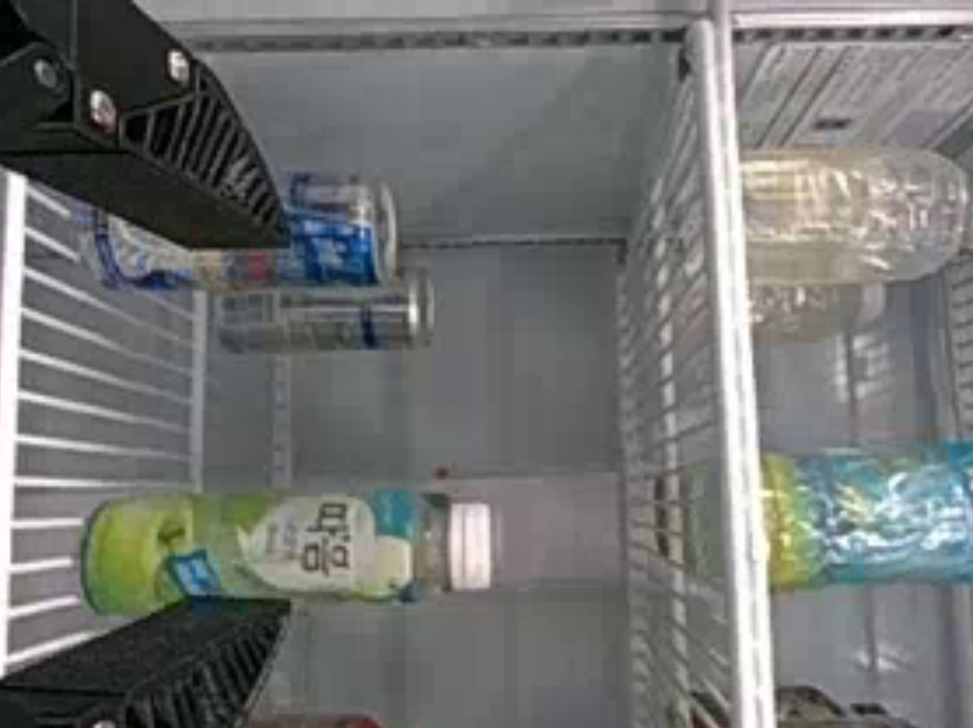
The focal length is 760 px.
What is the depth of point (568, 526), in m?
0.620
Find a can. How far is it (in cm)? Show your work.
Pixel: (337, 316)
Endpoints: (218, 316), (431, 309)
Size in pixels = √((431 - 218)² + (316 - 309)²) = 213 px
Actual size ≈ 13.1 cm
Distance from the camera = focal length · actual size / size in pixels = 760 · 13.1 / 213 = 46.7 cm
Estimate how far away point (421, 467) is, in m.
0.637
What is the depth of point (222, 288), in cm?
35.6
